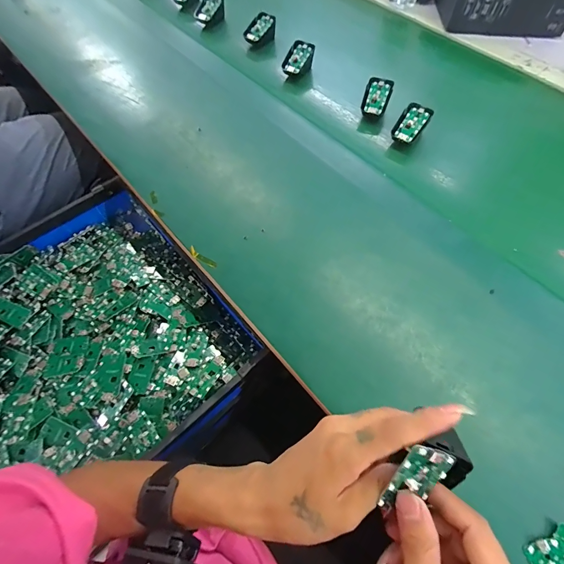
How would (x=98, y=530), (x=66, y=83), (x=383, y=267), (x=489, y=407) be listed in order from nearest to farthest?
(x=98, y=530) → (x=489, y=407) → (x=383, y=267) → (x=66, y=83)

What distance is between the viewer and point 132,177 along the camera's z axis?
517 mm

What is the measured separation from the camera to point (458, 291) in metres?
0.398

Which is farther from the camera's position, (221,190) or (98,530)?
(221,190)

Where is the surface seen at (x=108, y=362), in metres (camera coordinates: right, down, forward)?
(-0.250, 0.116, 0.488)

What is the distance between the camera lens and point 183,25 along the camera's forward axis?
80.6 cm

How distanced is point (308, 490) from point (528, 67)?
812 mm

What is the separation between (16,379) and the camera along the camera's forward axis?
0.513 metres

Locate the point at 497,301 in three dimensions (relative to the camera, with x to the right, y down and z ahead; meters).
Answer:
(0.263, 0.024, 0.388)

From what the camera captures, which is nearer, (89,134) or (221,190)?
(221,190)

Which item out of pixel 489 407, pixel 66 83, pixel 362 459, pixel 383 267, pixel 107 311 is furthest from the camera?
pixel 66 83

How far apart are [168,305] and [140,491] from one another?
0.950ft

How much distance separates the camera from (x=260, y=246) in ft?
1.475

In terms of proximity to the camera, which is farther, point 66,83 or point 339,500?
point 66,83

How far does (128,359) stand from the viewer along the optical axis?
1.594ft

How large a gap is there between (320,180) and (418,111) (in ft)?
0.656

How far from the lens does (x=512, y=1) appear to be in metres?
0.603

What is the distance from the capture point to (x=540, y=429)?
1.075 feet

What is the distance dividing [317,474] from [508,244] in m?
0.392

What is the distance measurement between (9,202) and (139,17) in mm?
648

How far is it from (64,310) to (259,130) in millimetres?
444

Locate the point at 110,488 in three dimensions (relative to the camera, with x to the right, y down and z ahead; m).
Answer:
(-0.147, 0.178, 0.292)

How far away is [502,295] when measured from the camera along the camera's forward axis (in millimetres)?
391
